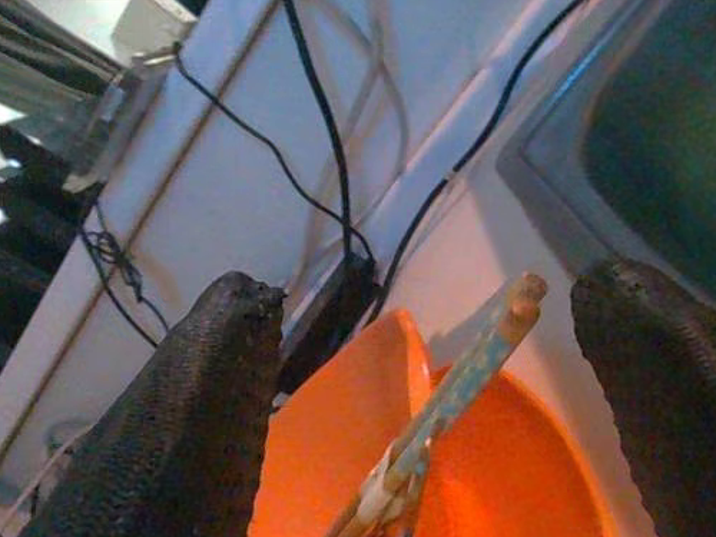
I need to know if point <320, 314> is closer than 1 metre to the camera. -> Yep
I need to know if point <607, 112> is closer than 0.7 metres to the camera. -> Yep
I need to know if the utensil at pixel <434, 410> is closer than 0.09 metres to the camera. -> Nope
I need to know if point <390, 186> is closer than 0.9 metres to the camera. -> Yep
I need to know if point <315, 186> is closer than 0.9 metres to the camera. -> Yep
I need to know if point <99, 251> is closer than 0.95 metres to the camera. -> Yep
